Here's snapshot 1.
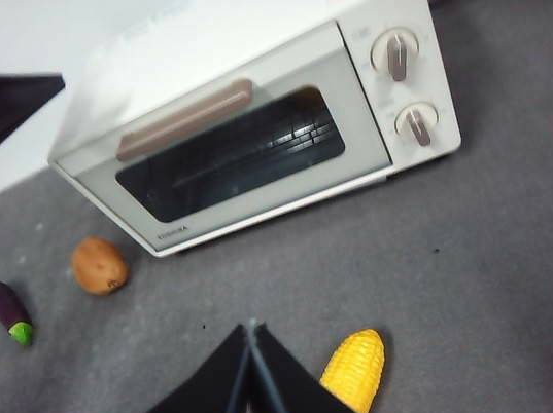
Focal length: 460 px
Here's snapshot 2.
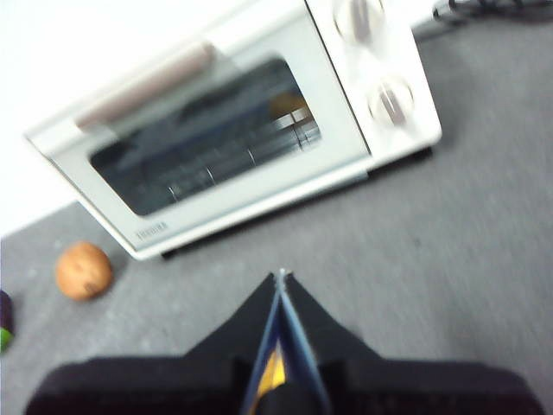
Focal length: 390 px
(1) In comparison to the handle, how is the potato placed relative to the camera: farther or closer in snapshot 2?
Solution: farther
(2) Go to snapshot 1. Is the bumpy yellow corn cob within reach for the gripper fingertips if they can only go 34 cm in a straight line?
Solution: yes
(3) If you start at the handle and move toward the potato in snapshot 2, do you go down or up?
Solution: down
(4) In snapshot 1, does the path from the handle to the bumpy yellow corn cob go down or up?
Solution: down
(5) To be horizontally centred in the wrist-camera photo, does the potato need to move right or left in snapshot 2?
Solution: right
